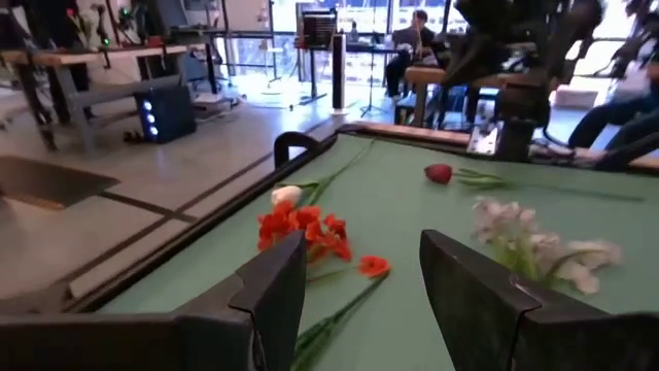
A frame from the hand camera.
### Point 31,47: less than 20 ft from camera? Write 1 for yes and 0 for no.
1

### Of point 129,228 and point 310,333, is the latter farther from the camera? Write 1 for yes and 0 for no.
0

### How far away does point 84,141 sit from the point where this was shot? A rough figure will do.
Somewhere near 9 ft.

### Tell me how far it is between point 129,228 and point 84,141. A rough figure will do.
Best guess: 5 ft.

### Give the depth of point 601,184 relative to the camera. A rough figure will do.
That's 2 ft.

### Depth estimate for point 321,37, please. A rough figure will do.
Depth: 13 ft.

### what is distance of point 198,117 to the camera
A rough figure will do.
Approximately 13 ft.

